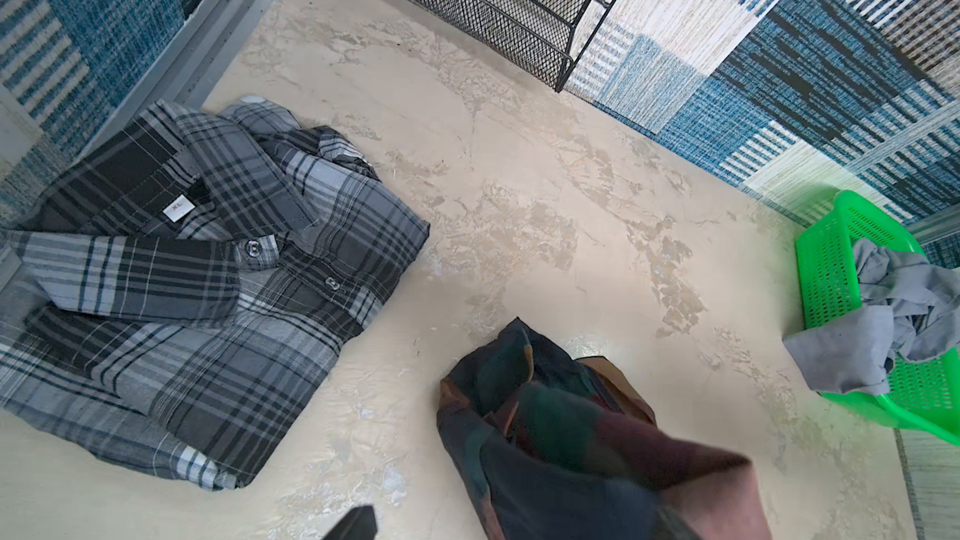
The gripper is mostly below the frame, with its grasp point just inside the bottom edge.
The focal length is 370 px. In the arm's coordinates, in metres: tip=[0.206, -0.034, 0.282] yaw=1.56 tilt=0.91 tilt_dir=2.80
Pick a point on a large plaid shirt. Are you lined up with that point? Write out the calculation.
Large plaid shirt: pixel (175, 331)
Going straight down, the gripper lands at: (387, 492)
Offset right in the picture ≈ -0.165 m
Offset up in the picture ≈ 0.106 m
Picture right, in the arm's axes = (cos(yaw), sin(yaw)) = (cos(1.56), sin(1.56)) = (0.011, 1.000)
Picture up, in the arm's axes = (-sin(yaw), cos(yaw)) = (-1.000, 0.011)
Move = offset right × picture right + offset up × picture up = -0.165 × (0.011, 1.000) + 0.106 × (-1.000, 0.011) = (-0.108, -0.164) m
New position = tip + move = (0.206, -0.034) + (-0.108, -0.164) = (0.098, -0.198) m
Distance to move = √((-0.108)² + (-0.164)²) = 0.196 m
Lined up (within 0.02 m)? 0.196 ≥ 0.02, so no
